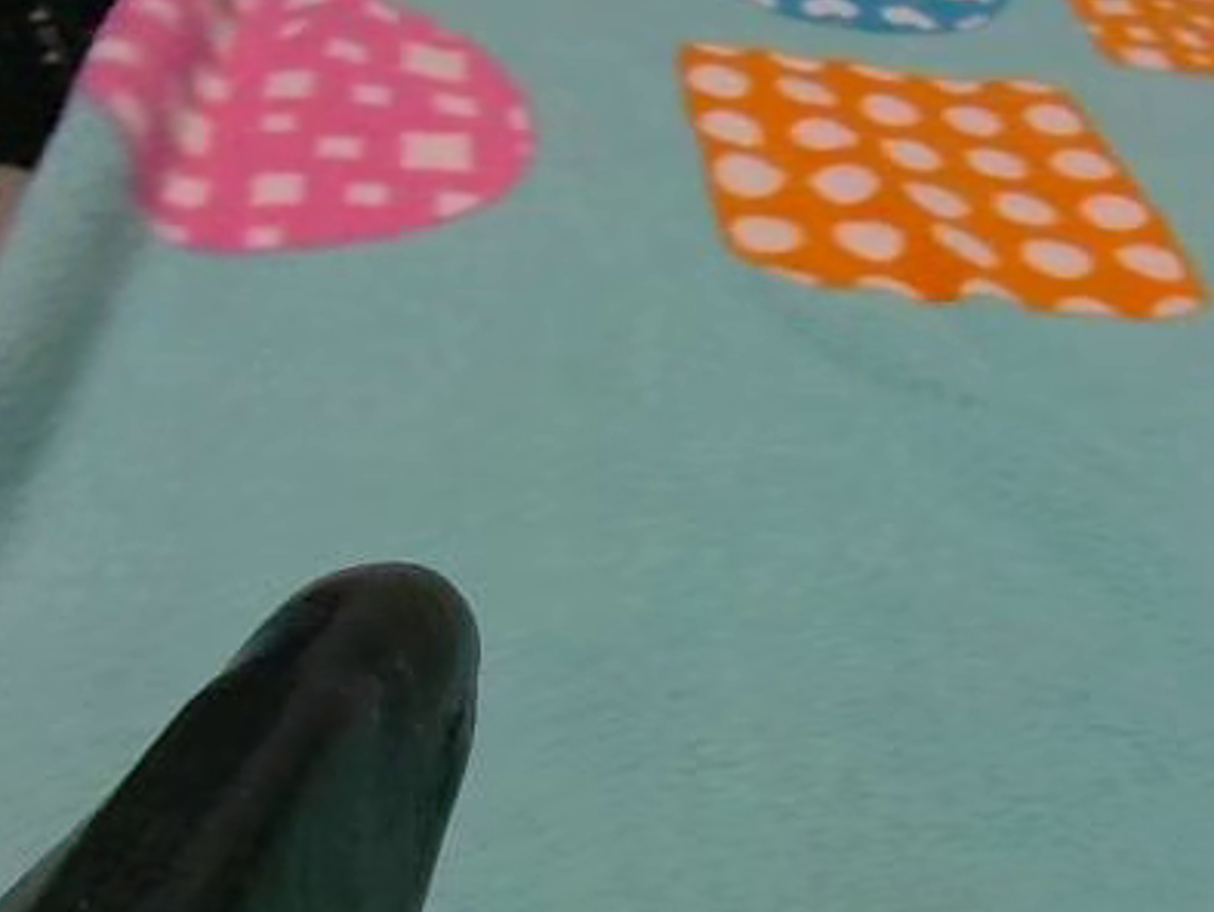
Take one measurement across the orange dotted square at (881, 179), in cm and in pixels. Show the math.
Real size ≈ 13.8 cm
Edges: (704, 159), (1157, 211)
Size in the image = √((1157 - 704)² + (211 - 159)²) = 456 px
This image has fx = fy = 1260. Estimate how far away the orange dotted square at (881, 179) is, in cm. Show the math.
Distance from the camera = focal length × real size / size in the image = 1260 × 13.8 / 456 = 38.1 cm
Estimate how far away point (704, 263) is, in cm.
31.3
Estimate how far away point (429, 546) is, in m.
0.230
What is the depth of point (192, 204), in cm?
28.9
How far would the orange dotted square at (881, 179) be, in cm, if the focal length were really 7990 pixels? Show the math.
Distance from the camera = focal length × real size / size in the image = 7990 × 13.8 / 456 = 241.8 cm
